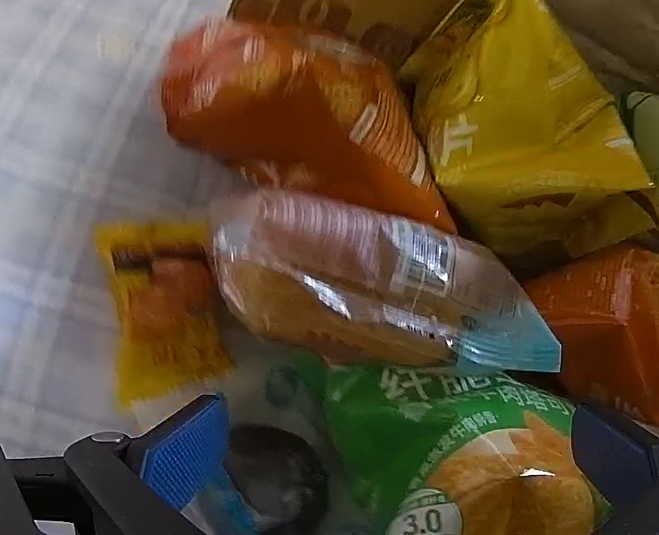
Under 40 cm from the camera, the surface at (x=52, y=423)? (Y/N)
Y

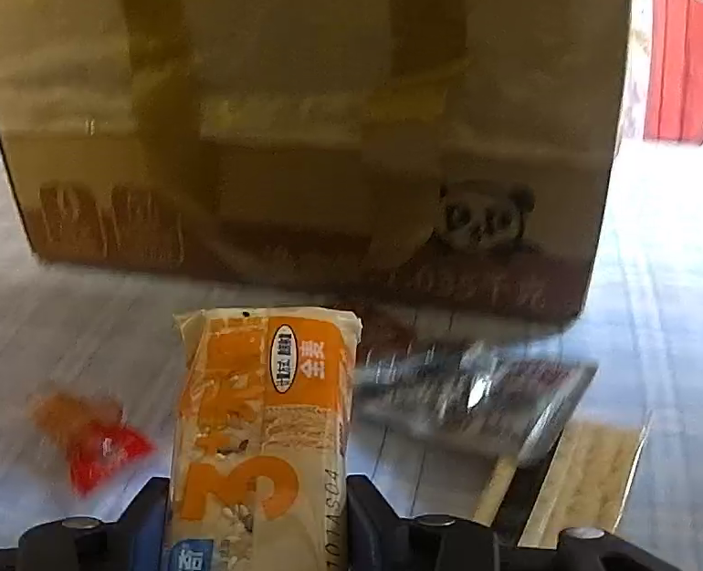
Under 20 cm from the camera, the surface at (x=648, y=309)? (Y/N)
N

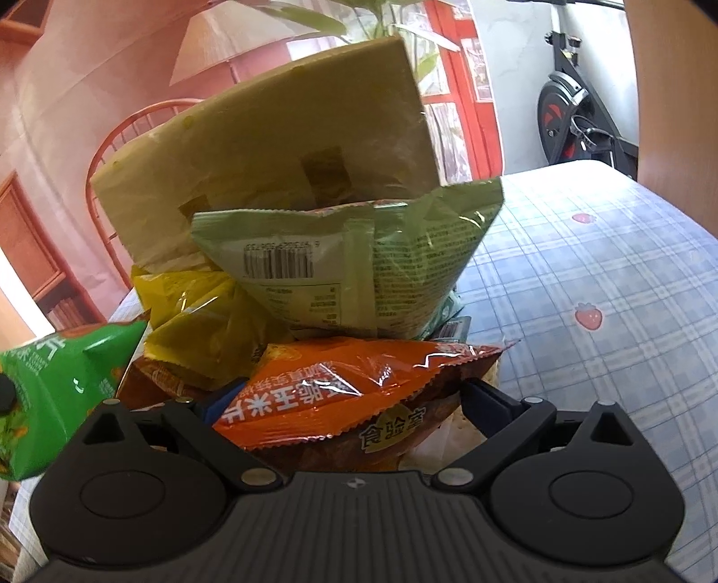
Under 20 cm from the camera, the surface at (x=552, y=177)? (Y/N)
N

